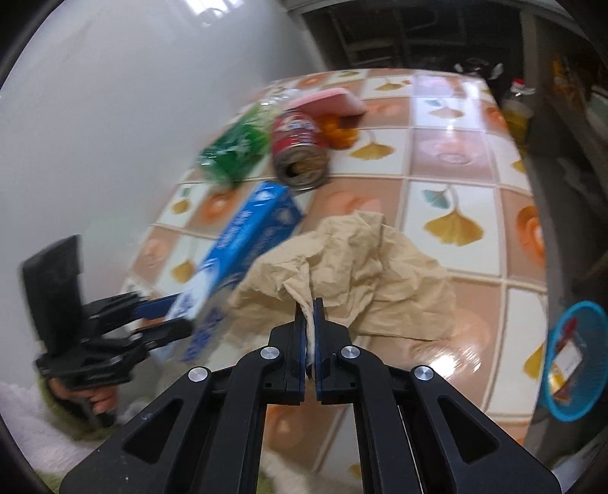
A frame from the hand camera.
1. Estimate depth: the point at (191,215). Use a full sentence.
The range from the camera to the point at (191,215) is 323 mm.
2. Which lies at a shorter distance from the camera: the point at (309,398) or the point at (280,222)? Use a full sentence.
Looking at the point at (309,398) and the point at (280,222), the camera sits closer to the point at (309,398).
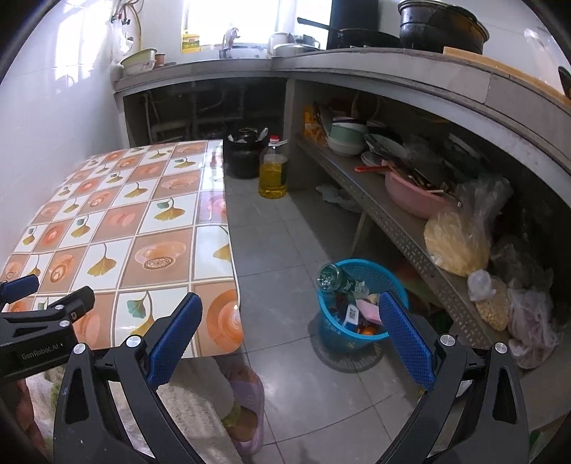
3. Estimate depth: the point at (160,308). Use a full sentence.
The range from the camera to the point at (160,308) is 174 mm.
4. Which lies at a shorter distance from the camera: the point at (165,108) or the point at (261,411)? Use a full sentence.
Looking at the point at (165,108) and the point at (261,411), the camera sits closer to the point at (261,411).
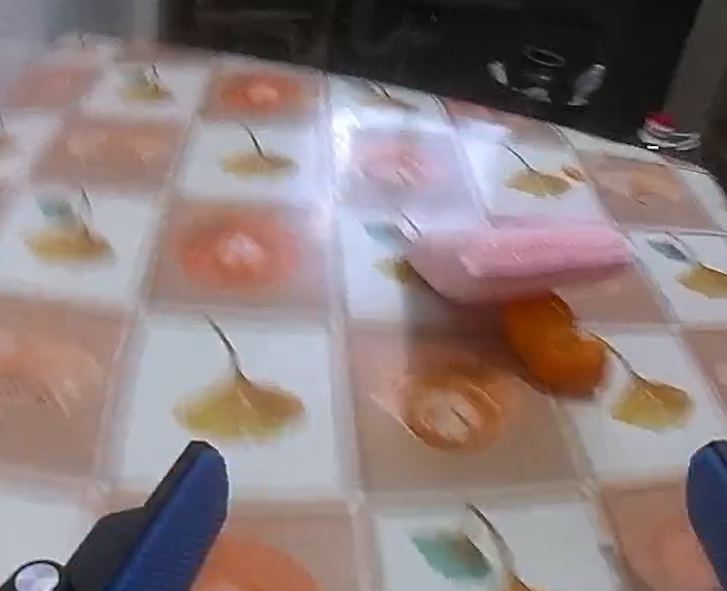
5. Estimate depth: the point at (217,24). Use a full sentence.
The range from the camera to the point at (217,24) is 1384 mm.
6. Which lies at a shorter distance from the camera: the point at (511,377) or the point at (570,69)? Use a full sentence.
Looking at the point at (511,377) and the point at (570,69), the camera sits closer to the point at (511,377).
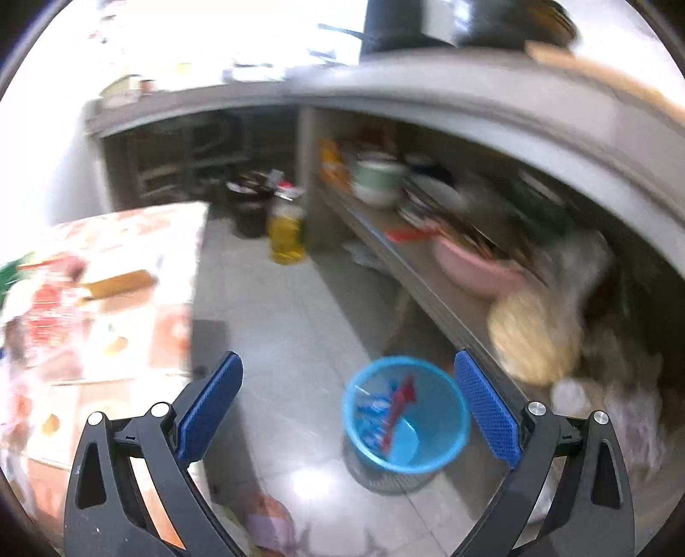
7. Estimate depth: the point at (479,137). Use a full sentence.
The range from the camera to the point at (479,137) is 260 mm.
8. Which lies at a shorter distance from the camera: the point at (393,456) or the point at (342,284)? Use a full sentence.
Looking at the point at (393,456) and the point at (342,284), the camera sits closer to the point at (393,456).
